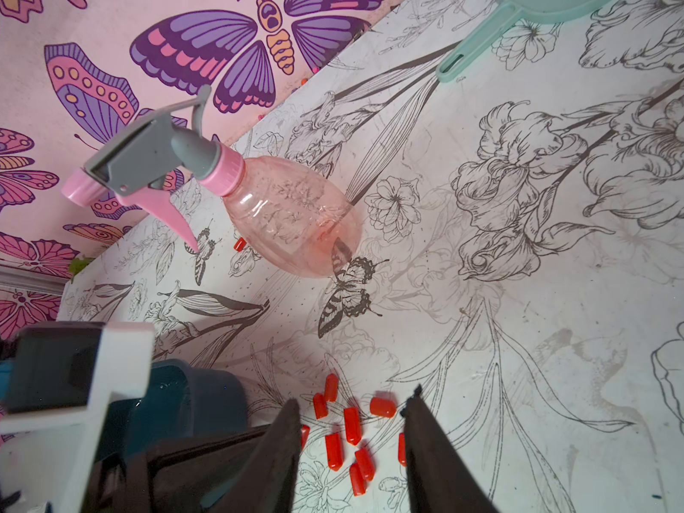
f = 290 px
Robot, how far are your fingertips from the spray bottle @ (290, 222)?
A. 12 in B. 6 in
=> B
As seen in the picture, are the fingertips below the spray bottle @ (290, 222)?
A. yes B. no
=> A
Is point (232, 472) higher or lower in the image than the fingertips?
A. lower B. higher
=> A
